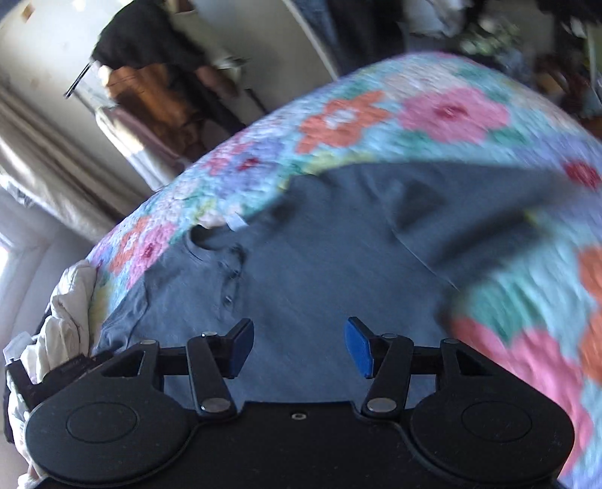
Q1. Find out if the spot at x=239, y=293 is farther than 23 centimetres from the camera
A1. yes

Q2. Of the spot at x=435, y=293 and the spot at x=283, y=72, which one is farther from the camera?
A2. the spot at x=283, y=72

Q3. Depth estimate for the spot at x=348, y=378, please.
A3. around 19.8 centimetres

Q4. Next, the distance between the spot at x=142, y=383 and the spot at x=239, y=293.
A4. around 25.2 centimetres

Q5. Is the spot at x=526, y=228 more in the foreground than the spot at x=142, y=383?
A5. no

